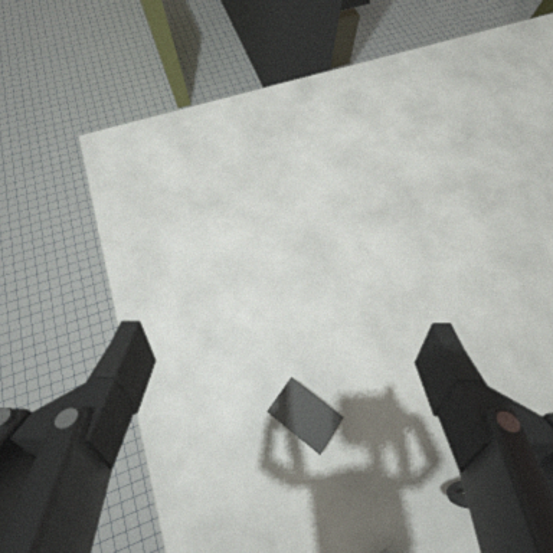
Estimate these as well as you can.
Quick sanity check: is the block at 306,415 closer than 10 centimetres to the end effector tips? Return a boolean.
False

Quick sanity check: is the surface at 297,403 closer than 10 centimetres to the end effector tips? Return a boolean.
False

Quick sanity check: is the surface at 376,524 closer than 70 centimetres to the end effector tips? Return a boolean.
True

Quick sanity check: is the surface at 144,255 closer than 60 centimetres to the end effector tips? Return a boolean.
True

